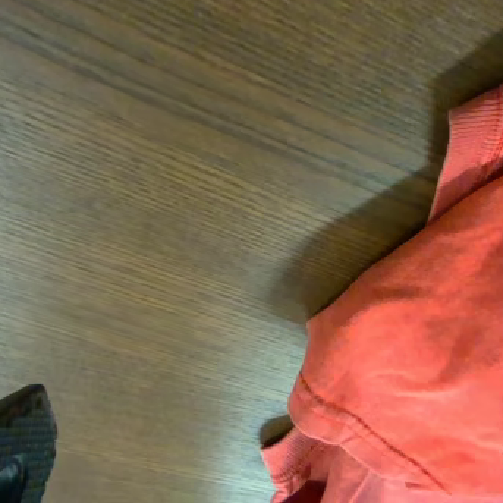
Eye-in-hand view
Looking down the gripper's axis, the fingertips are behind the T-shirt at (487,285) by 7.9 centimetres.
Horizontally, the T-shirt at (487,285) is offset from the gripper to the right.
